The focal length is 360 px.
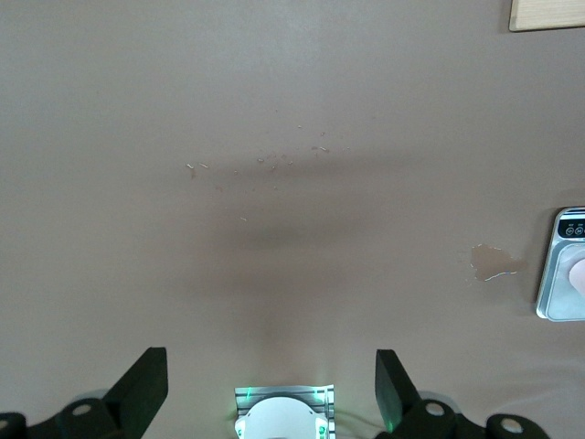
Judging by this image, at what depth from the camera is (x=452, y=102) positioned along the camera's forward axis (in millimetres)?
501

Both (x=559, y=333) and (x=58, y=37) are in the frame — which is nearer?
(x=58, y=37)

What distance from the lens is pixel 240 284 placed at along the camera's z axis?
0.61 m

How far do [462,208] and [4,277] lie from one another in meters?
0.78

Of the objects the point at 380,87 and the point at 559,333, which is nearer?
the point at 380,87

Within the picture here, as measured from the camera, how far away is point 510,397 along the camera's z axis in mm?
707

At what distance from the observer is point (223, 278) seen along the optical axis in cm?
60.6

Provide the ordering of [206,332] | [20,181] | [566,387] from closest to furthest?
[20,181] < [206,332] < [566,387]

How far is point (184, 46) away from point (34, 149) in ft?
0.91

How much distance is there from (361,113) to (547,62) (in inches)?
10.22

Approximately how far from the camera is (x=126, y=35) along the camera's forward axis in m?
0.47

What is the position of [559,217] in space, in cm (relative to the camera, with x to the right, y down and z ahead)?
(40.9, -1.0, 54.3)

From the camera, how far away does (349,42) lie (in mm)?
473

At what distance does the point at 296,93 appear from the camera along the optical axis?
0.50m

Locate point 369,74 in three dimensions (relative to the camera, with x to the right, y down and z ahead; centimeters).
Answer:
(10.3, -20.6, 48.8)

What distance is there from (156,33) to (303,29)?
0.20m

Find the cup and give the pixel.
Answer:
(577,274)

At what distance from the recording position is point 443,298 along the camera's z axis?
621 millimetres
